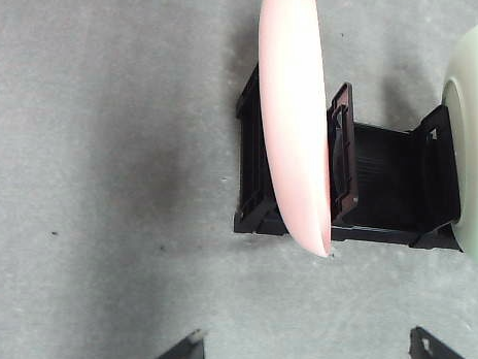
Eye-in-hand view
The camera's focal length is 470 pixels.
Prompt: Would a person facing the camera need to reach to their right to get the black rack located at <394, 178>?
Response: no

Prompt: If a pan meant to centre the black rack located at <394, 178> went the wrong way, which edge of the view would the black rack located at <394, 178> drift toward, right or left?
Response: right

